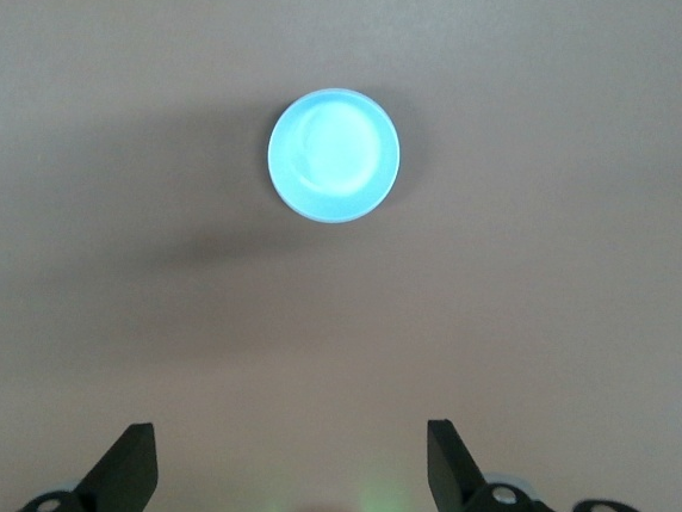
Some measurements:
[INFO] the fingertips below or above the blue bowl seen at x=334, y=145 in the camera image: below
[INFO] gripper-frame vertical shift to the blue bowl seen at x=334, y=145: up 139 mm
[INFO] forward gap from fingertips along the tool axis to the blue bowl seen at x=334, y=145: 311 mm
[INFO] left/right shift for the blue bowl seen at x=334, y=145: right 26 mm
